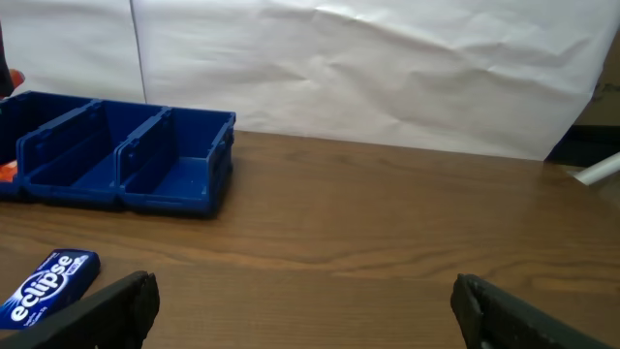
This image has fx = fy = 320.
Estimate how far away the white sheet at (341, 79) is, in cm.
51.5
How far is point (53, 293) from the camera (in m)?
0.233
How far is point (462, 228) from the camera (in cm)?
38.2
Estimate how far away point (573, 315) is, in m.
0.290
